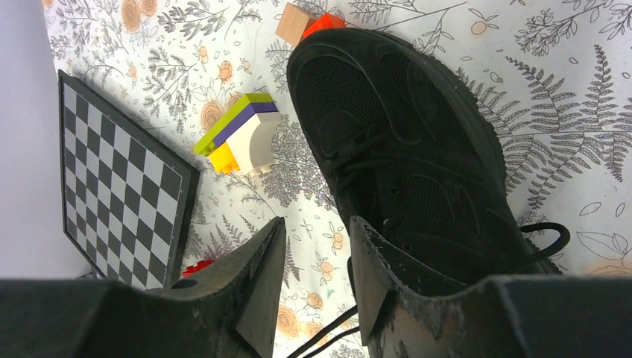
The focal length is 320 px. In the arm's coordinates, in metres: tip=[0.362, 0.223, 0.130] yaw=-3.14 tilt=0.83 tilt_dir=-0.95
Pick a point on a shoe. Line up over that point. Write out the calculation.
Shoe: pixel (402, 141)
Spot straight below the gripper: (356, 200)
Gap right in the picture ≈ 0.020 m
Gap up in the picture ≈ 0.034 m
Picture right, in the arm's axes = (cos(yaw), sin(yaw)) = (cos(-3.14), sin(-3.14)) = (-1.000, -0.002)
Picture up, in the arm's axes = (-sin(yaw), cos(yaw)) = (0.002, -1.000)
Move = gap right × picture right + gap up × picture up = 0.020 × (-1.000, -0.002) + 0.034 × (0.002, -1.000) = (-0.020, -0.034) m
New position = tip + move = (0.362, 0.223) + (-0.020, -0.034) = (0.342, 0.189) m
Length of the move = √((-0.020)² + (-0.034)²) = 0.039 m
Lined up before the move (within 0.02 m)? 0.039 ≥ 0.02, so no
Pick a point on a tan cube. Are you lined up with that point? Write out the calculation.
Tan cube: pixel (296, 19)
Spot straight below the gripper: (356, 200)
Gap right in the picture ≈ -0.082 m
Gap up in the picture ≈ 0.118 m
Picture right, in the arm's axes = (cos(yaw), sin(yaw)) = (cos(-3.14), sin(-3.14)) = (-1.000, -0.002)
Picture up, in the arm's axes = (-sin(yaw), cos(yaw)) = (0.002, -1.000)
Move = gap right × picture right + gap up × picture up = -0.082 × (-1.000, -0.002) + 0.118 × (0.002, -1.000) = (0.082, -0.118) m
New position = tip + move = (0.362, 0.223) + (0.082, -0.118) = (0.444, 0.105) m
Length of the move = √(0.082² + (-0.118)²) = 0.144 m
Lined up (within 0.02 m)? 0.144 ≥ 0.02, so no
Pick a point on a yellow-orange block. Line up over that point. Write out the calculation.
Yellow-orange block: pixel (222, 159)
Spot straight below the gripper: (356, 200)
Gap right in the picture ≈ -0.170 m
Gap up in the picture ≈ 0.002 m
Picture right, in the arm's axes = (cos(yaw), sin(yaw)) = (cos(-3.14), sin(-3.14)) = (-1.000, -0.002)
Picture up, in the arm's axes = (-sin(yaw), cos(yaw)) = (0.002, -1.000)
Move = gap right × picture right + gap up × picture up = -0.170 × (-1.000, -0.002) + 0.002 × (0.002, -1.000) = (0.170, -0.002) m
New position = tip + move = (0.362, 0.223) + (0.170, -0.002) = (0.532, 0.221) m
Length of the move = √(0.170² + (-0.002)²) = 0.170 m
Lined up before the move (within 0.02 m)? 0.170 ≥ 0.02, so no
